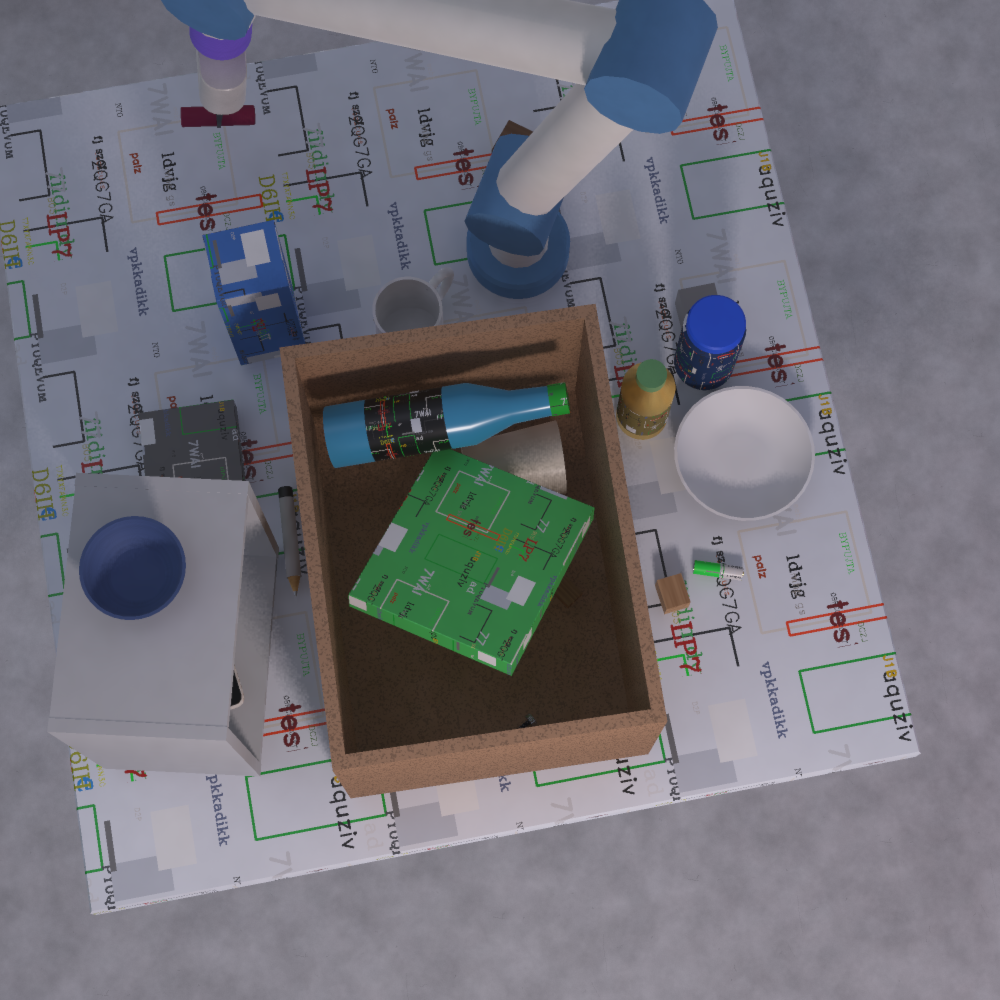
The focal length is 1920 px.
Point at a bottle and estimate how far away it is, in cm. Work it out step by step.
Position in the image: (432, 420)
Edge pixels: (325, 438), (567, 397)
Size in pixels = sqrt((567 - 325)^2 + (438 - 397)^2) = 245 px
Real size: about 23.2 cm
Depth = focal length * real size / size in pixels = 1920 * 23.2 / 245 = 181.8 cm
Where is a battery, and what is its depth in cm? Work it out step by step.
Position in the image: (718, 570)
Edge pixels: (693, 566), (743, 573)
Size in pixels = sqrt((743 - 693)^2 + (573 - 566)^2) = 50 px
Real size: about 5.2 cm
Depth = focal length * real size / size in pixels = 1920 * 5.2 / 50 = 199.7 cm
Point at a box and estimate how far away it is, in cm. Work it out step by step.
Position in the image: (472, 559)
Edge pixels: (391, 522), (554, 592)
Size in pixels = sqrt((554 - 391)^2 + (592 - 522)^2) = 177 px
Real size: about 16.9 cm
Depth = focal length * real size / size in pixels = 1920 * 16.9 / 177 = 183.3 cm
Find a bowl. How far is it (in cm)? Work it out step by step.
Position in the image: (132, 568)
Edge pixels: (79, 568), (185, 568)
Size in pixels = 185 - 79 = 106 px
Real size: about 9.2 cm
Depth = focal length * real size / size in pixels = 1920 * 9.2 / 106 = 166.6 cm
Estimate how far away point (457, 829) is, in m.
1.903
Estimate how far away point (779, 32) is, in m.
2.905
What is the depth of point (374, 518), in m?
1.982
